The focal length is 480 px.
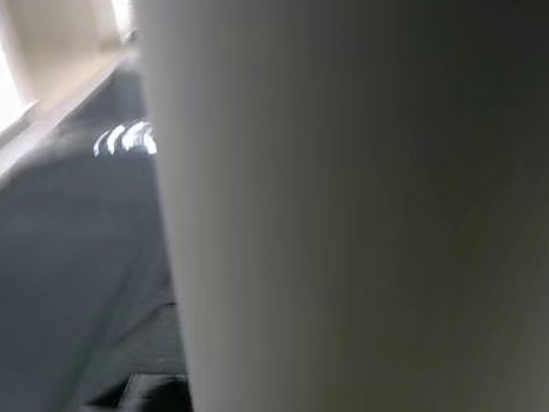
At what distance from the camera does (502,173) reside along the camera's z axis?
0.04 m

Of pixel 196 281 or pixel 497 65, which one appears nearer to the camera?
pixel 497 65

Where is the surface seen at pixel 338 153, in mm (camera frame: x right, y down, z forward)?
(5, -4, 39)

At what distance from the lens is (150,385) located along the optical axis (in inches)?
2.52

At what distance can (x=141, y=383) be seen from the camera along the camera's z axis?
0.211ft

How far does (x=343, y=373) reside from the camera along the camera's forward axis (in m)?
0.05

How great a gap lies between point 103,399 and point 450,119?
55 millimetres

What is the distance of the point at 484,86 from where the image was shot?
35 mm

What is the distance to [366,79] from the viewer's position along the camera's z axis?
0.04 metres

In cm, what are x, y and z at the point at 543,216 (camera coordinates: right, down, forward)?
(2.4, 0.1, 4.1)

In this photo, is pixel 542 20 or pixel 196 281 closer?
pixel 542 20

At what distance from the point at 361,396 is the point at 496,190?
0.03 m

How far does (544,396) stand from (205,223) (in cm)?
4.5

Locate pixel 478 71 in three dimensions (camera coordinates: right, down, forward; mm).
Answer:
(15, -10, 34)

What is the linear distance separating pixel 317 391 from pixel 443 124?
1.39 inches

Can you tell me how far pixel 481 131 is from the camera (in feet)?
0.12

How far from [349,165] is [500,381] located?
0.03 metres

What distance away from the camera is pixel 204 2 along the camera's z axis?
0.04 meters

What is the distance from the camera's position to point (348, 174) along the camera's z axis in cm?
4.0
